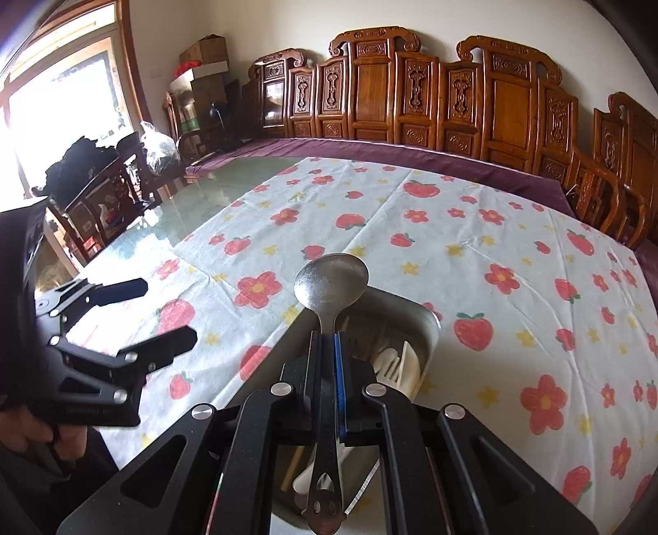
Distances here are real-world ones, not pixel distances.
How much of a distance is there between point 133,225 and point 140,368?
2.463ft

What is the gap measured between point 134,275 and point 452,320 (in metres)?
0.566

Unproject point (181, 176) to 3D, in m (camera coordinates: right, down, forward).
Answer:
(-1.022, -0.709, 1.467)

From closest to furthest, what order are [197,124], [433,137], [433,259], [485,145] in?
[433,259], [485,145], [433,137], [197,124]

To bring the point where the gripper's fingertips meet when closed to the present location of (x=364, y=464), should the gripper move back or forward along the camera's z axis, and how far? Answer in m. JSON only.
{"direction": "forward", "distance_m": 0.040}

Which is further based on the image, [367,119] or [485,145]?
[367,119]

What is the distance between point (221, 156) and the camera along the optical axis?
1.360 metres

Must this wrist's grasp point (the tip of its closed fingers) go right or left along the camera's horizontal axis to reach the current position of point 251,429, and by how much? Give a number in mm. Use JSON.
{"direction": "left", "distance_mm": 22}

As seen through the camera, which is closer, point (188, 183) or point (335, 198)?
point (335, 198)

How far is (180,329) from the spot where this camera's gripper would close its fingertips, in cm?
9.0

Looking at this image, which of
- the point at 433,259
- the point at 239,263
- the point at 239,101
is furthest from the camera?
the point at 239,101

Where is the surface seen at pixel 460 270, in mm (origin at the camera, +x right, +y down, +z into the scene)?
(182, -10, 313)

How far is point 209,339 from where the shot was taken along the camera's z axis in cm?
28.4

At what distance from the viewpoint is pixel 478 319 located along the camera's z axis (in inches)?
10.04

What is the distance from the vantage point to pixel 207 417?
62 millimetres

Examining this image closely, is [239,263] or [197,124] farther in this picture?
[197,124]

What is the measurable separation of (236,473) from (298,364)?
5.8 cm

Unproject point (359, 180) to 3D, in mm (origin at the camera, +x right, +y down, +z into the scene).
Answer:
(72, -219, 542)

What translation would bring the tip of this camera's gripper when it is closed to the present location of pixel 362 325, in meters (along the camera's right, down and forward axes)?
(0.036, 0.015, 0.140)

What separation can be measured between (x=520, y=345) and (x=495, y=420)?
95 millimetres

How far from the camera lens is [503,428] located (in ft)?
0.534

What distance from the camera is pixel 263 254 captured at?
389mm

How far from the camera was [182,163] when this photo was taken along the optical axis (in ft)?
4.562

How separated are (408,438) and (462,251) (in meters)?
0.345

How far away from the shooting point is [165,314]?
324 mm

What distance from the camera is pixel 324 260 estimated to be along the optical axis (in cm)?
15.6

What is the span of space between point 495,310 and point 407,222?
0.686 feet
